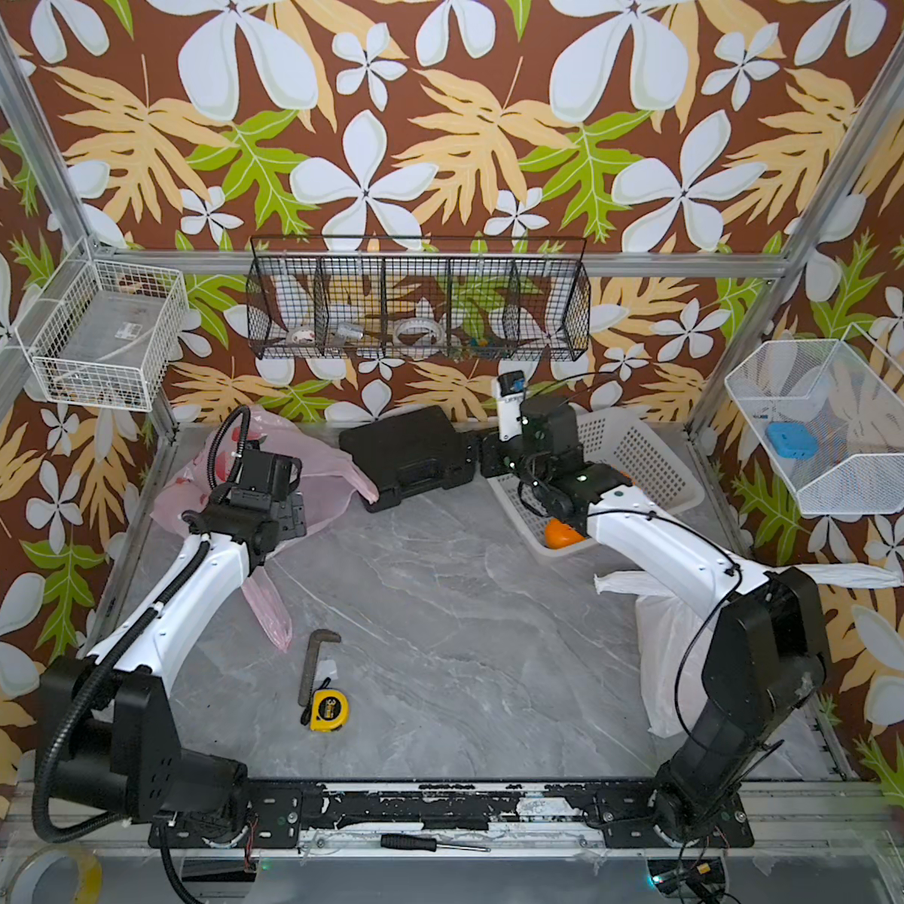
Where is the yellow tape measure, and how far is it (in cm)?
(330, 712), 82.3 cm
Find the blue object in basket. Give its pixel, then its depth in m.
(791, 440), 0.842 m
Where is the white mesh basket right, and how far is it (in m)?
(845, 435), 0.834 m
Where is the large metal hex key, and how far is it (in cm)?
(316, 637), 91.4 cm
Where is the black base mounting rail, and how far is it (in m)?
(626, 812), 0.758 m
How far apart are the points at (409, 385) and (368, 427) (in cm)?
12.8
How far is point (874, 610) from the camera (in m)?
0.784
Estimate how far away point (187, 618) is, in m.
0.498
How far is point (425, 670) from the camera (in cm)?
89.2
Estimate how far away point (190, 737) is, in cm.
82.6
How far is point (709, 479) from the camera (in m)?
1.200
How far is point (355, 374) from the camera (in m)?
1.165
